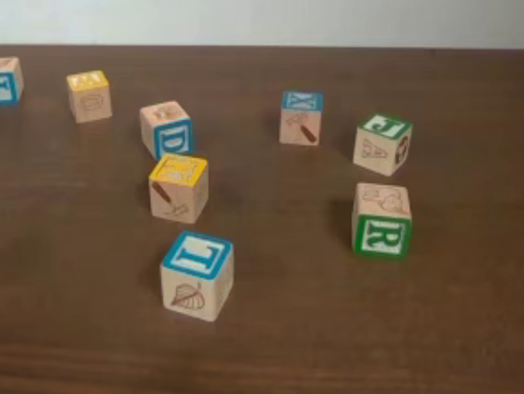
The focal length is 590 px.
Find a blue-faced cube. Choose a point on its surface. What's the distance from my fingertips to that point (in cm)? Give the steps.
Where the fingertips would meet: at (214, 328), depth ≈ 9.5 cm
Blue-faced cube: at (0, 77), depth ≈ 51.1 cm
Ahead = object depth − fingertip depth = 51.1 − 9.5 = 41.6 cm
Right of the fingertips ≈ -18.7 cm
Down from the fingertips ≈ -6.5 cm
Straight-line distance = √(ahead² + right² + down²) = √(41.6² + (-18.7)² + (-6.5)²) = 46.1 cm
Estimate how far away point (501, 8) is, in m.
0.63
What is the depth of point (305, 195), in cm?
40.7
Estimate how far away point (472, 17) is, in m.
0.63
